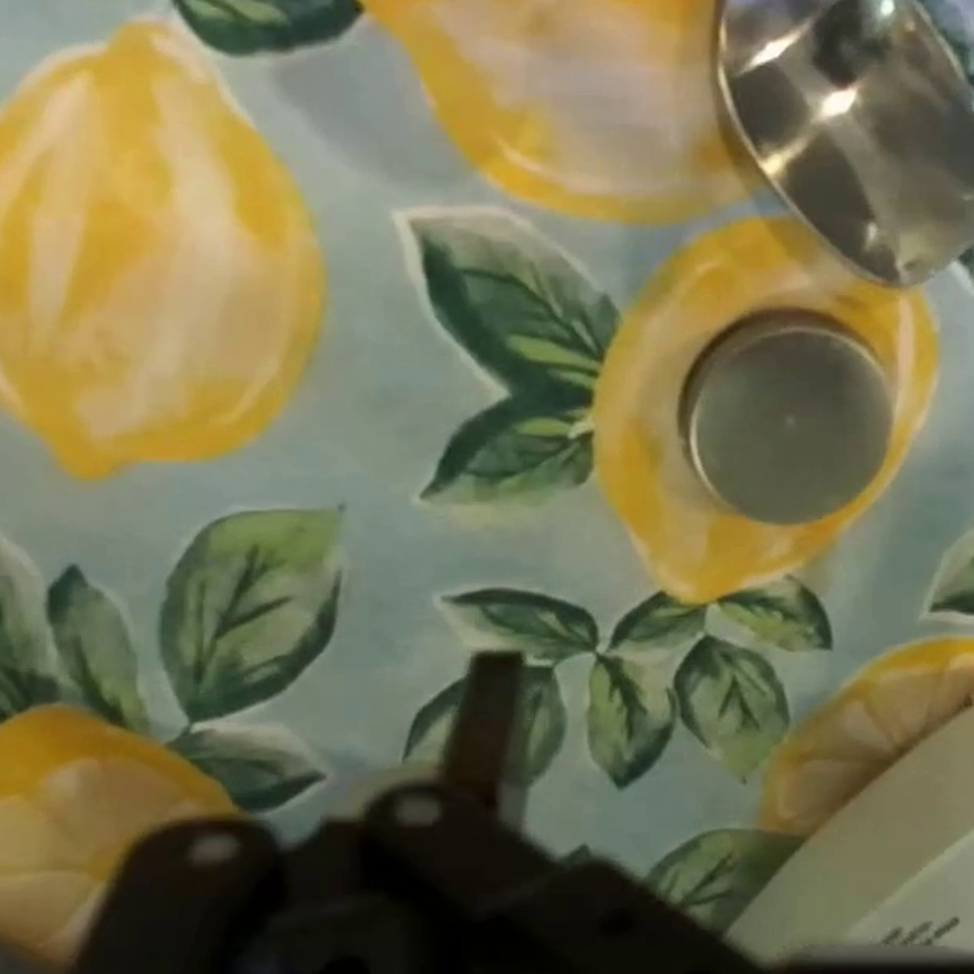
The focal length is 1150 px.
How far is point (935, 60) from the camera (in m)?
0.194
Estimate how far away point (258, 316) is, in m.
0.220
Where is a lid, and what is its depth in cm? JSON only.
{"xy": [792, 419], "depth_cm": 23.0}
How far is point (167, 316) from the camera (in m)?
0.218
